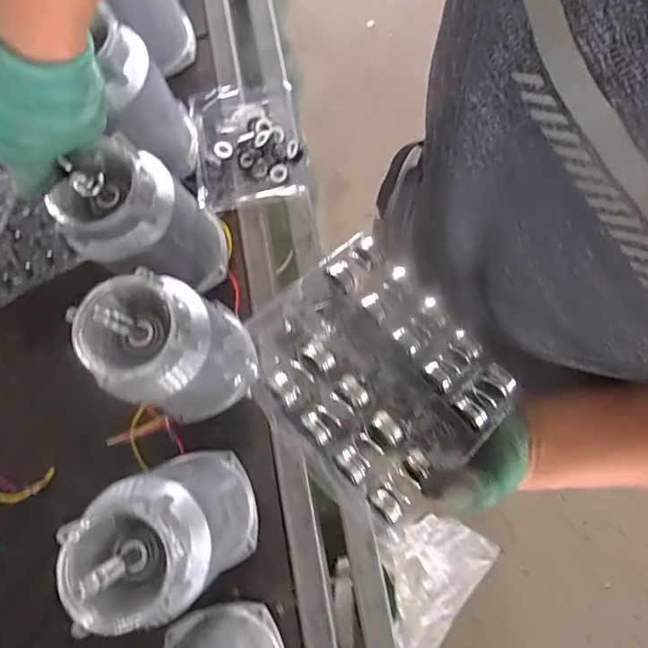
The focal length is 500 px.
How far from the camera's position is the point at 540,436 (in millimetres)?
376

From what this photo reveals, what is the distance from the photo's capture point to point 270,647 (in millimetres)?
558

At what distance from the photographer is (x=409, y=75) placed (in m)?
1.651

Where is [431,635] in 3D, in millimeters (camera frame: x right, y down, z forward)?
(222, 641, 1056)

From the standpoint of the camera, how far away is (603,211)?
9.20 inches

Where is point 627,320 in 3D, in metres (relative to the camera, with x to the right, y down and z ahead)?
(0.165, -0.002, 0.269)

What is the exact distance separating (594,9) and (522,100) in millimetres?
50

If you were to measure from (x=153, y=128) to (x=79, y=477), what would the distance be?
0.443 meters

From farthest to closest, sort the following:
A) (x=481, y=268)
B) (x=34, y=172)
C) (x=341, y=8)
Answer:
(x=341, y=8), (x=34, y=172), (x=481, y=268)

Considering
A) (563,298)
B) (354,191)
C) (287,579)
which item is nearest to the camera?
(563,298)

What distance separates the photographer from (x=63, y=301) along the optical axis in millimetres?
688

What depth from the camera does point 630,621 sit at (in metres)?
1.303

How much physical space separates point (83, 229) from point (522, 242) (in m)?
0.379

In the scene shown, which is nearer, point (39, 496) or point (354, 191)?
point (39, 496)

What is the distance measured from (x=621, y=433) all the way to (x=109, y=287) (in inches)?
16.79

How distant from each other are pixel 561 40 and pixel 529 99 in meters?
0.031

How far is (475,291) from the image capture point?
35.0 cm

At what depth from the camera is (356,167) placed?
1.579m

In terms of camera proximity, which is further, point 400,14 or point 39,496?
point 400,14

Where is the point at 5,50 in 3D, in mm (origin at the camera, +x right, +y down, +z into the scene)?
(-199, -172, 311)

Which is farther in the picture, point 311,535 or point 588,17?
point 311,535

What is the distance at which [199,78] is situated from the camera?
72.9 centimetres

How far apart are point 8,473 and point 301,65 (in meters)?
1.498
